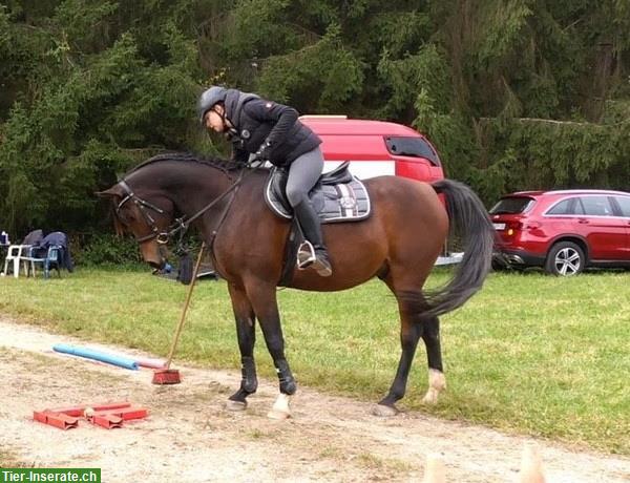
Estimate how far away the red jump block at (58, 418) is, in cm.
629.9
